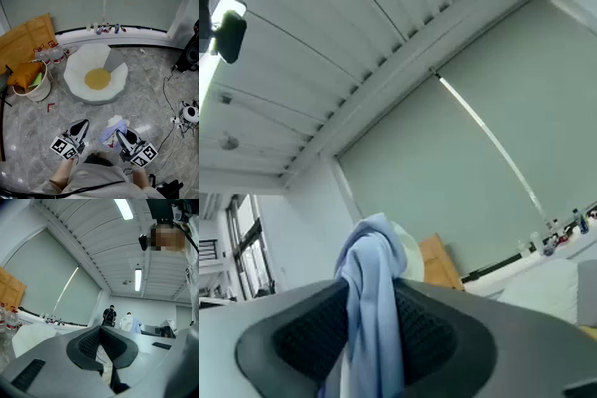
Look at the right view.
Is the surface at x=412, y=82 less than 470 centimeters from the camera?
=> yes
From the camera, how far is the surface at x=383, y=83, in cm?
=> about 205.3 centimeters
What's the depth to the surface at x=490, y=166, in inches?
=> about 73.0 inches
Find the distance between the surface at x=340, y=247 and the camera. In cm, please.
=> about 245.7 centimeters
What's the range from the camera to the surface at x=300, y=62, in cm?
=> about 149.1 centimeters
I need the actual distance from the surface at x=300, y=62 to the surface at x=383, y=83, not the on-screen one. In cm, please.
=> about 99.2 centimeters
